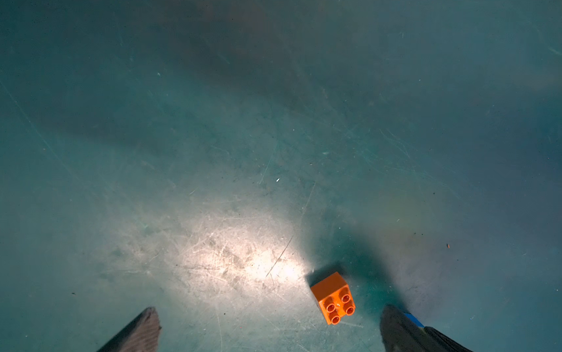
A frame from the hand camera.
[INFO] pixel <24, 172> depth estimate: 5.1 in
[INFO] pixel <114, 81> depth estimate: 5.2 in
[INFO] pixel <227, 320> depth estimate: 8.0 in
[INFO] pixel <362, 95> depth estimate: 7.2 in
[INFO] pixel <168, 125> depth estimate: 5.8 in
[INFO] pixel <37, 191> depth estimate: 5.3 in
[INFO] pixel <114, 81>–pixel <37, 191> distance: 3.3 in
